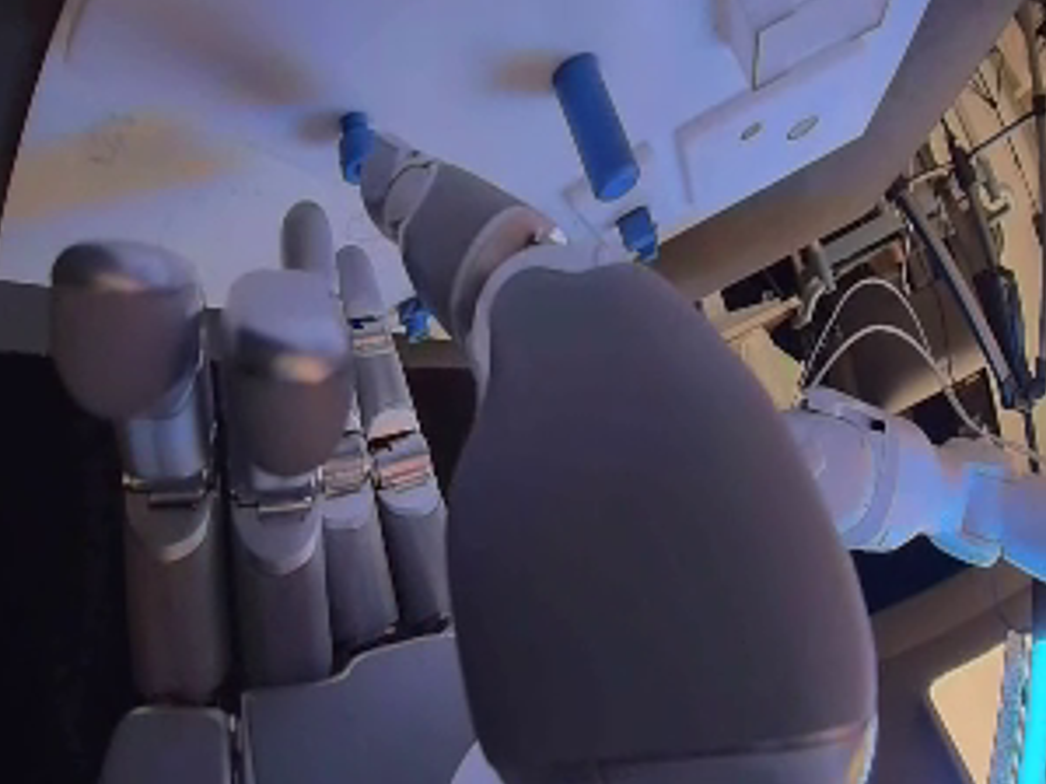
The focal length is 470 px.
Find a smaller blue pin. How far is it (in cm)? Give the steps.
Pixel: (578, 85)
Opposite edges: (571, 60), (621, 195)
Size in pixels = √((621 − 571)² + (195 − 60)²) = 144 px
Physical size ≈ 4.2 cm
Distance = focal length × physical size / size in pixels = 470 × 4.2 / 144 = 13.7 cm
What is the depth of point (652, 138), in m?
0.22
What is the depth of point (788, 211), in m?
0.44
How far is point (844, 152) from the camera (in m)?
0.33
